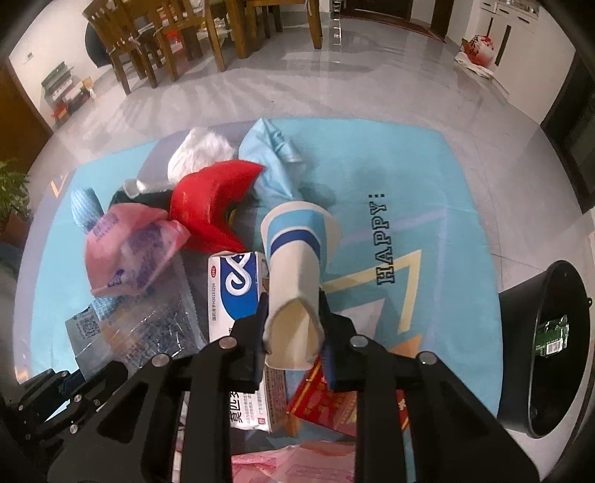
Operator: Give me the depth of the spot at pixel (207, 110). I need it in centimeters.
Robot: 83.1 centimeters.
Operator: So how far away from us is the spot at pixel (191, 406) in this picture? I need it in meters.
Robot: 0.046 meters.
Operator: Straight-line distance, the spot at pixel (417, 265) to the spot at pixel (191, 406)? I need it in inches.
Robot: 7.6 inches.
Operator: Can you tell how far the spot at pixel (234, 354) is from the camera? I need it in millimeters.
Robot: 72 millimeters.
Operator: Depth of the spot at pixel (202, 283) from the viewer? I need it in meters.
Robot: 0.185 meters.
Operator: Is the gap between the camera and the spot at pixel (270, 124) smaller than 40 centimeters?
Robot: Yep.
